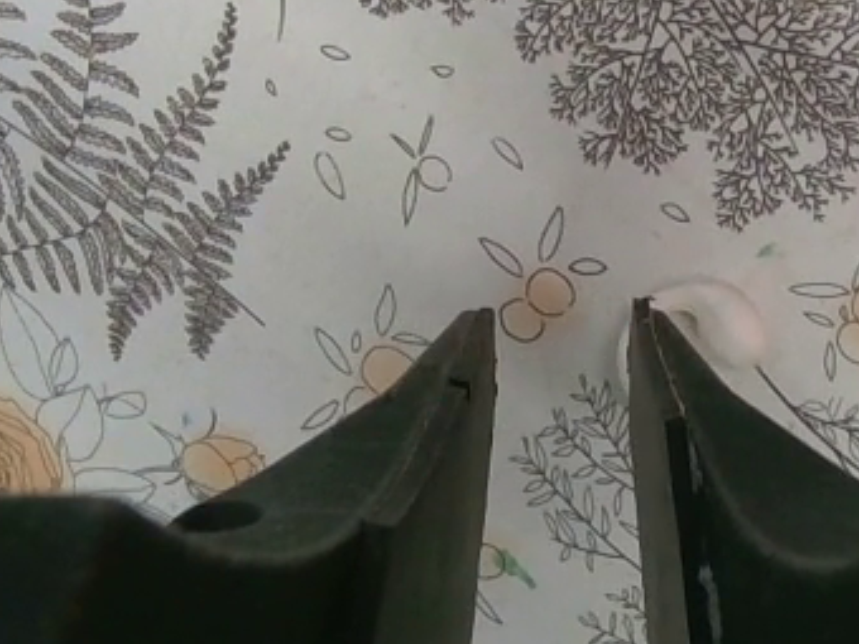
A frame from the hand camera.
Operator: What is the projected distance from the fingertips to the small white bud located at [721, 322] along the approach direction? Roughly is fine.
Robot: 0.02 m.
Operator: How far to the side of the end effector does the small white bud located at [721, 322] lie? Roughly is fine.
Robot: Right by 0.03 m.
